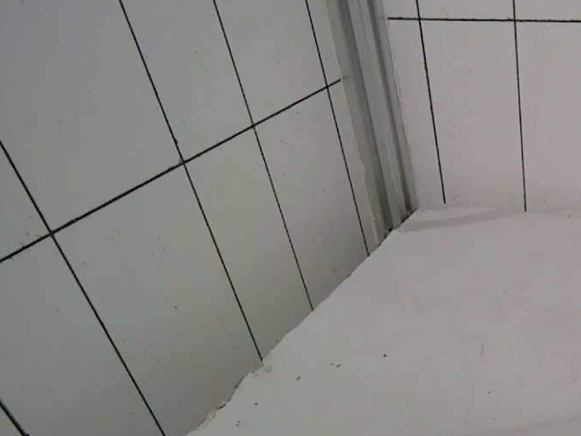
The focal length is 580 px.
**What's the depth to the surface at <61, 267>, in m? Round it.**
Depth: 0.34 meters.

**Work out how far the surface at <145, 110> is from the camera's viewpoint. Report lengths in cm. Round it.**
Roughly 37 centimeters.

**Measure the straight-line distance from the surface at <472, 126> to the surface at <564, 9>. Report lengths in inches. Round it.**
My estimate is 4 inches.

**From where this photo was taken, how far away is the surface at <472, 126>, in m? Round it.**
Approximately 0.45 meters.

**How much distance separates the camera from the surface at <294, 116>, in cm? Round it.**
The camera is 45 centimeters from the surface at <294, 116>.

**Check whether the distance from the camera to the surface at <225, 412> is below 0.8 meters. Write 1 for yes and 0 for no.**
1

